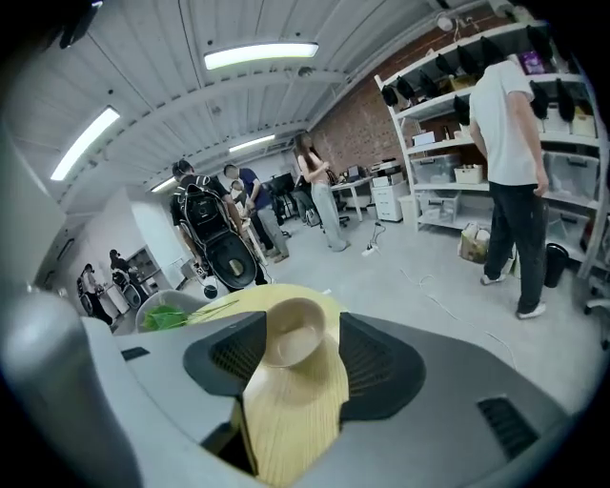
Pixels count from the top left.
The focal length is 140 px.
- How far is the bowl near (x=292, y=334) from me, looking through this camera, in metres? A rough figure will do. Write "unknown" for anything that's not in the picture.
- Looking through the camera, the bowl near (x=292, y=334) is about 0.2 meters away.
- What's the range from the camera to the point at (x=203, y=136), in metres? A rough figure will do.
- Relative to the camera, the point at (x=203, y=136) sits at a depth of 2.4 meters.
